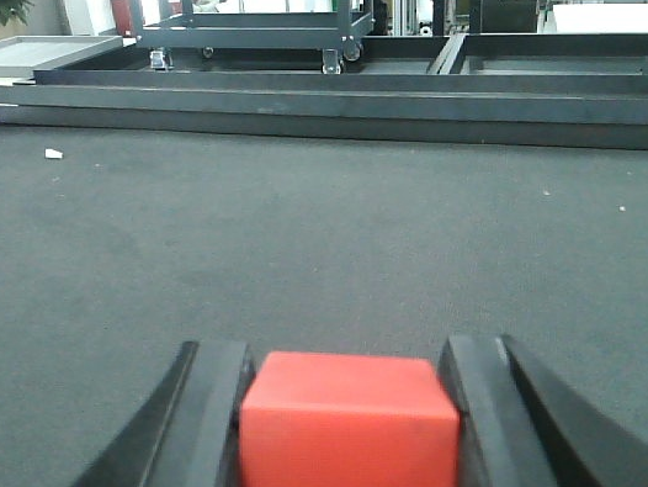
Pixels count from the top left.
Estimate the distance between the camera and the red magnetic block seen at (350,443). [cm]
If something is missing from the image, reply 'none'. 9.0
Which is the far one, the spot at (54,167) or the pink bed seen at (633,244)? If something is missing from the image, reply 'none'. none
